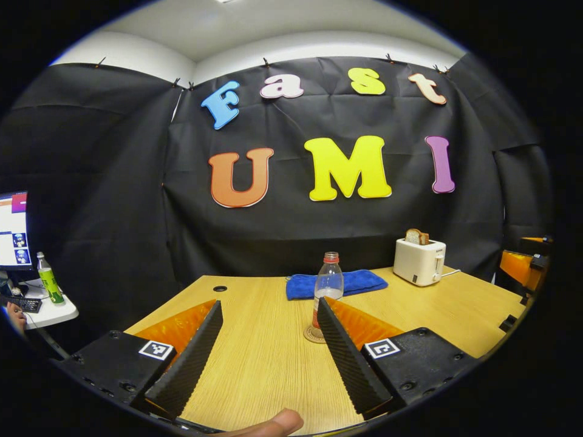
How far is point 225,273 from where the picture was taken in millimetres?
771

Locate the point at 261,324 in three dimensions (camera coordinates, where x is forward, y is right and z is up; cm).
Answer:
(38.2, -6.4, -27.7)

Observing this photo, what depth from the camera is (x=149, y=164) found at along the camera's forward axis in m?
0.66

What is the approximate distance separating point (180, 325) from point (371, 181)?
75.3cm

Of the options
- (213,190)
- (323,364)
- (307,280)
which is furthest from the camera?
(213,190)

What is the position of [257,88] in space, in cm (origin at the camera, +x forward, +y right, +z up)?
(76.9, -15.0, 75.0)

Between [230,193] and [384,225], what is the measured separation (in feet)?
2.06

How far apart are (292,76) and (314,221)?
835mm

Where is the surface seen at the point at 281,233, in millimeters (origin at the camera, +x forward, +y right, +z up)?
(719, -37, -65)

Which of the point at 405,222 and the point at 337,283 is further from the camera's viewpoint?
the point at 405,222

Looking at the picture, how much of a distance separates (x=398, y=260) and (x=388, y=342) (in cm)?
68.8

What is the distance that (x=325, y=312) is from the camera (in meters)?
0.12

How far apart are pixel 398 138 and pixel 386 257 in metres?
0.58

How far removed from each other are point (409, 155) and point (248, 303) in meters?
0.88

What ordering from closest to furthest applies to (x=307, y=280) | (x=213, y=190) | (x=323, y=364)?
(x=323, y=364), (x=307, y=280), (x=213, y=190)

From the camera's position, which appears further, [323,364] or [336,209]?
[336,209]

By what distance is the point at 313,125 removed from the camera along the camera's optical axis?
722mm

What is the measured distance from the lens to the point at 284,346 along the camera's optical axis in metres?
0.30

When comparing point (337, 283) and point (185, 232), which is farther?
point (185, 232)

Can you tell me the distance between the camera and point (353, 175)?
0.70 meters

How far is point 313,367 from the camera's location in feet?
0.76

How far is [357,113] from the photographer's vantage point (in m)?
0.70

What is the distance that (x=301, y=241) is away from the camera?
0.71 m
